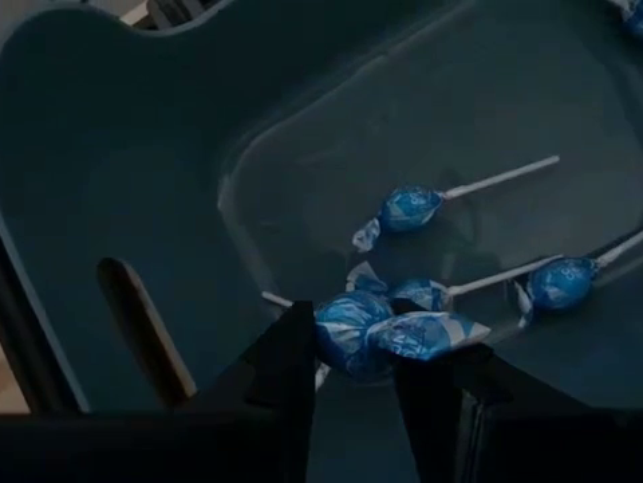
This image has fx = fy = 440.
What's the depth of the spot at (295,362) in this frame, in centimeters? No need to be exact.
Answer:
7 centimeters
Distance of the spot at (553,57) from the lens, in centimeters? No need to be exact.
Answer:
20 centimeters
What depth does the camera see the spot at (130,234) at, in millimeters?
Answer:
149 millimeters
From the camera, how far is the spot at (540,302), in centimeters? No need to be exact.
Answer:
19 centimeters
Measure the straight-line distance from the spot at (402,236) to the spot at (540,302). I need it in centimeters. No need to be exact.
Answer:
7 centimeters
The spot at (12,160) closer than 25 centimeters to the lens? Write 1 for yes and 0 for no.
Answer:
1
